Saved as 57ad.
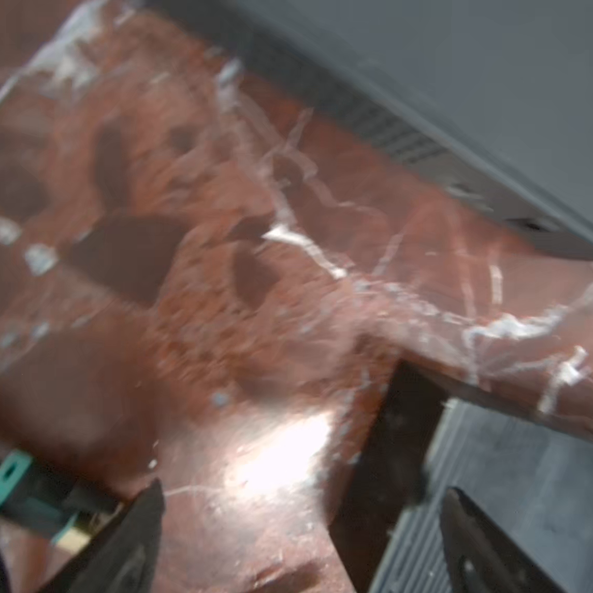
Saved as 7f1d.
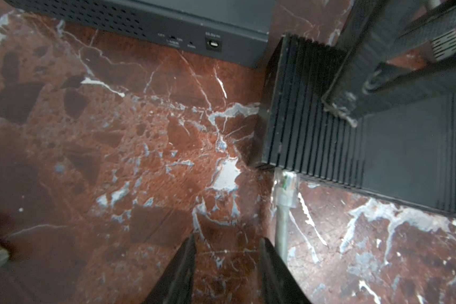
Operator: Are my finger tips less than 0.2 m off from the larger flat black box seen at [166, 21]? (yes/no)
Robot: Yes.
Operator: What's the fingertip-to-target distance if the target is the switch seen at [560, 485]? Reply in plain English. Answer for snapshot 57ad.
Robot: 0.092 m away.
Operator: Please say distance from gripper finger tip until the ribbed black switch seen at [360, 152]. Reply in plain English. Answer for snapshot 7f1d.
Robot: Roughly 0.082 m.
